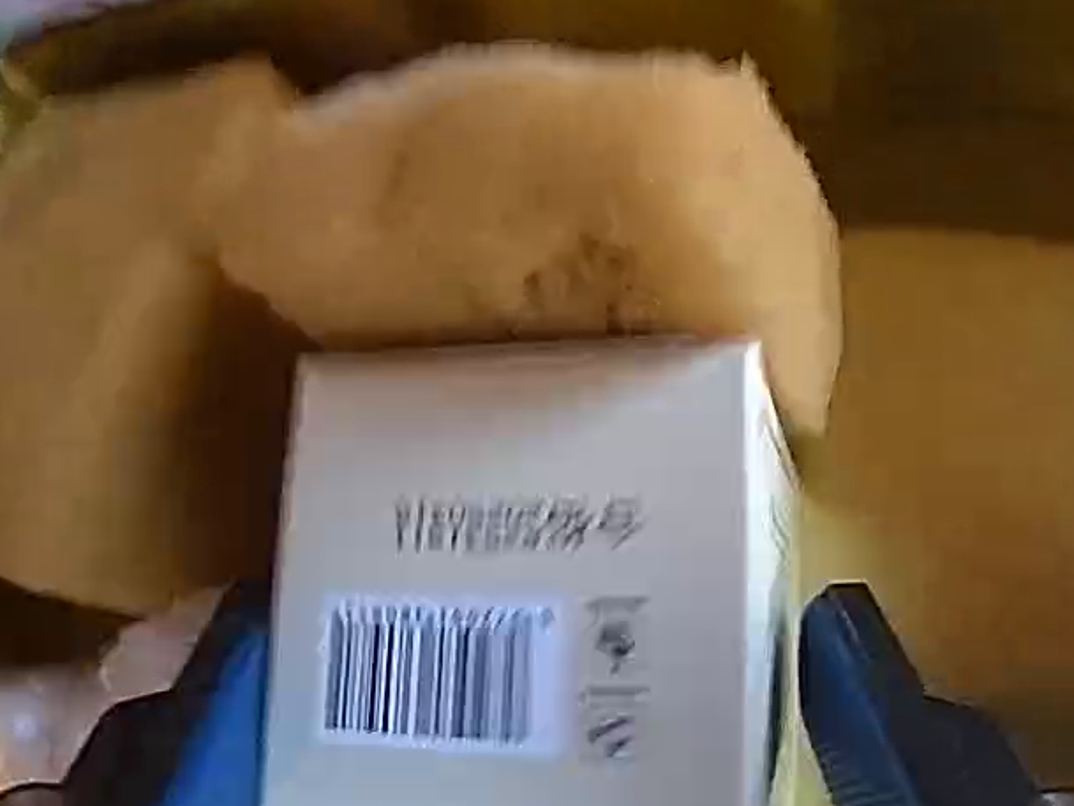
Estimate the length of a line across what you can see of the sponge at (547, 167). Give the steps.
Actual size ≈ 2.8 cm
Edges: (516, 337), (569, 52)
Size in the image = √((569 − 516)² + (337 − 52)²) = 290 px
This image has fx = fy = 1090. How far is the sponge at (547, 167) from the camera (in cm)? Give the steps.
Distance = focal length × actual size ÷ size in the image = 1090 × 2.8 ÷ 290 = 10.5 cm
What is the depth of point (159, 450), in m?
0.13
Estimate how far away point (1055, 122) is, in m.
0.15
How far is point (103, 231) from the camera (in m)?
0.14
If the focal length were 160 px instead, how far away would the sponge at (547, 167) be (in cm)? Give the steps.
Distance = focal length × actual size ÷ size in the image = 160 × 2.8 ÷ 290 = 1.5 cm
